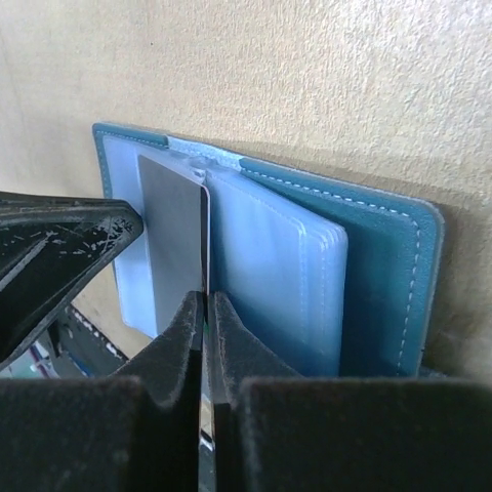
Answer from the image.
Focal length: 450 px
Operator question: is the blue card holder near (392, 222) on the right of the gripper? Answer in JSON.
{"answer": true}
